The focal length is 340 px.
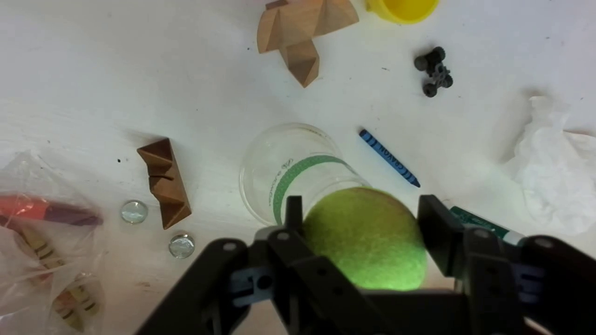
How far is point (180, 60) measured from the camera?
9.80 inches

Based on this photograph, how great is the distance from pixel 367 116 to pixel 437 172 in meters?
0.098

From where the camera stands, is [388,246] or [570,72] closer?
[388,246]

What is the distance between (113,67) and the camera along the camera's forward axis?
238 mm

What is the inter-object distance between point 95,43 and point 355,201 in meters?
0.207

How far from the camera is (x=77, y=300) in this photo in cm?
26.0

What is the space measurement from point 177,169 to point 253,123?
0.225 feet

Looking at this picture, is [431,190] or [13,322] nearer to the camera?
[13,322]

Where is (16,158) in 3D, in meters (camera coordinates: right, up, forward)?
(-0.194, 0.008, 0.233)

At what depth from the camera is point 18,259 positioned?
18.9 cm

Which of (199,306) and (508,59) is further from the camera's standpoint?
(508,59)

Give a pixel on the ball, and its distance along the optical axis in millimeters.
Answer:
[365, 242], 140 millimeters

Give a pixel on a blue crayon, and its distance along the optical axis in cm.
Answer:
(389, 157), 31.3 cm

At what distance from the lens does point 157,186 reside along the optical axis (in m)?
0.246

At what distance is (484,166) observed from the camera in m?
0.355

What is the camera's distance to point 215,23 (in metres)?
0.250

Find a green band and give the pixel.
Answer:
[289, 179]

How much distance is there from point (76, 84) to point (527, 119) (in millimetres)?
409

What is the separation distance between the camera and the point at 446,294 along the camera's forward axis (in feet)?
0.313

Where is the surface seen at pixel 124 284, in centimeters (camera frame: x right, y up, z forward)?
(-14.2, -9.2, 27.5)
